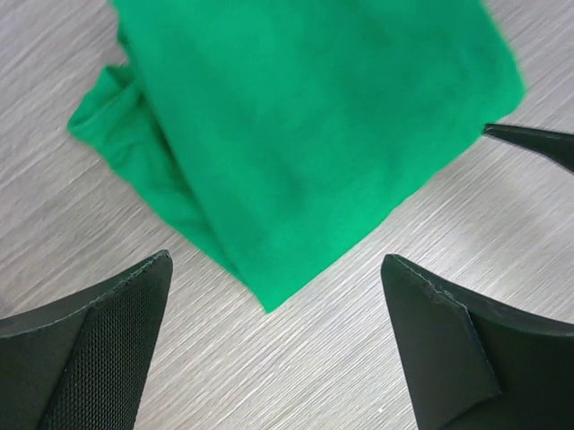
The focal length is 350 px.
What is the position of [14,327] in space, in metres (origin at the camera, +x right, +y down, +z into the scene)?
(-0.057, 0.023, 0.072)

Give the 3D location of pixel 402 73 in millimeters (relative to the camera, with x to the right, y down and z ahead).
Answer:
(74, -93, 227)

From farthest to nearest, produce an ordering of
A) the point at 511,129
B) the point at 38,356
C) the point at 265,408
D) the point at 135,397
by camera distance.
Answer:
the point at 265,408 → the point at 511,129 → the point at 135,397 → the point at 38,356

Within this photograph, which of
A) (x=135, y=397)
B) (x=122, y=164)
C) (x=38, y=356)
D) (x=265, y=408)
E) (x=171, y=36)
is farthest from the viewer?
(x=265, y=408)

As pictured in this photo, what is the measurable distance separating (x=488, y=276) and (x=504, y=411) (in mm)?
251

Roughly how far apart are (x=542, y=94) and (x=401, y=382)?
0.852ft

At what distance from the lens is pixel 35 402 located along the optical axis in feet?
0.218

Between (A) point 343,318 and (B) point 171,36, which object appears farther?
(A) point 343,318

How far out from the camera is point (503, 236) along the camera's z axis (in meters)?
0.289

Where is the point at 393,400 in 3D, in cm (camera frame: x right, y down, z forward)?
(8.8, 15.4, 29.2)

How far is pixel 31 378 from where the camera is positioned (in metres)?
0.065

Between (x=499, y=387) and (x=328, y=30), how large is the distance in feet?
0.697

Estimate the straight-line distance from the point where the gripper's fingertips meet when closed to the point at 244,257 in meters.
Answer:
0.082

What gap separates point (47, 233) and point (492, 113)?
1.019 ft

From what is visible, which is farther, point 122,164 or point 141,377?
point 122,164

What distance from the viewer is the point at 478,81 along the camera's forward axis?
0.219 m

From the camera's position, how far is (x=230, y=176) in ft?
0.721

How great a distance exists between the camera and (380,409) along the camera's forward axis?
0.291 meters

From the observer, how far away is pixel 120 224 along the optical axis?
242 mm

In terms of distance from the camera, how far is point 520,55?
0.271 metres

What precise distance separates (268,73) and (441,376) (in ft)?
0.616

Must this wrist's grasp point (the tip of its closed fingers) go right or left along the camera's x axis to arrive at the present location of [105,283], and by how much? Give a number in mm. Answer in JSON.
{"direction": "left", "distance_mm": 52}

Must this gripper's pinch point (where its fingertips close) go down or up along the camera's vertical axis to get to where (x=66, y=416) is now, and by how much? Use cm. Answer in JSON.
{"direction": "down", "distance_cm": 2.5}

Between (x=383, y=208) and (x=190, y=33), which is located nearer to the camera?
(x=190, y=33)

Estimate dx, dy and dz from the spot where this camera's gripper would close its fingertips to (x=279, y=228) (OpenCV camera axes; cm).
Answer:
(-0.2, -1.1, 7.9)

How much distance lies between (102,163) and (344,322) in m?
0.211

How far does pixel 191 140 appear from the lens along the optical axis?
0.686 feet
